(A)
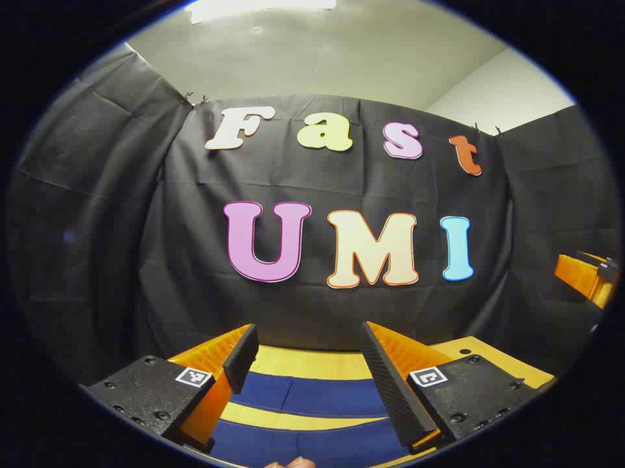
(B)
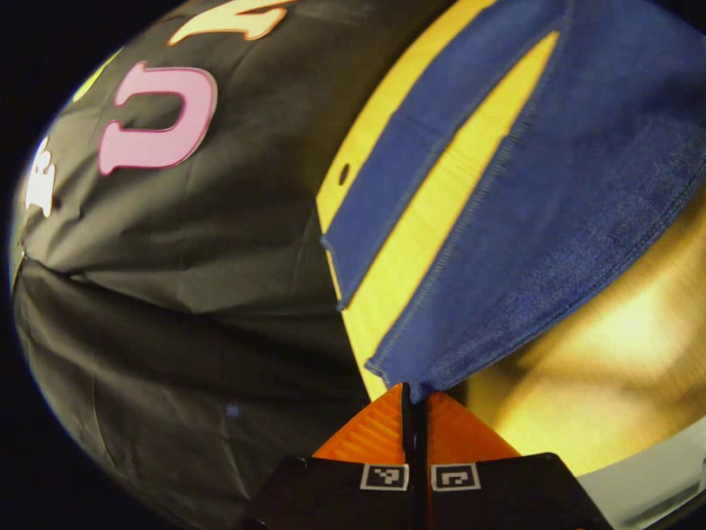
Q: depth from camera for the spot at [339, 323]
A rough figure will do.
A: 853 millimeters
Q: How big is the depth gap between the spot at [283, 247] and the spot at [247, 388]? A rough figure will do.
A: 165 millimeters
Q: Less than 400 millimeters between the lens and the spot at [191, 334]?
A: no
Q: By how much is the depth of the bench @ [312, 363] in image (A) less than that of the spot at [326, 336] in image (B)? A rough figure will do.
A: 193 millimeters
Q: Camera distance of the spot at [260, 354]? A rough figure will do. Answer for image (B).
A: 691 millimeters
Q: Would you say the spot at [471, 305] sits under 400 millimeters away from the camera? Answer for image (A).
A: no
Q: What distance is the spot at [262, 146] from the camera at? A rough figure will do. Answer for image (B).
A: 539 millimeters
